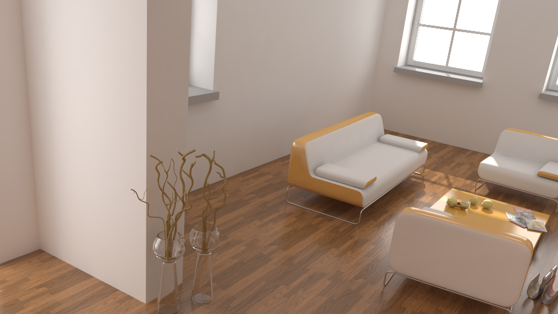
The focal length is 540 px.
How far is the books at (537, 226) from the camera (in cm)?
508.9
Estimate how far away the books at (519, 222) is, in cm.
515.8
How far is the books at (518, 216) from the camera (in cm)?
526.4
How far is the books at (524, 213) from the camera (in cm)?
539.2
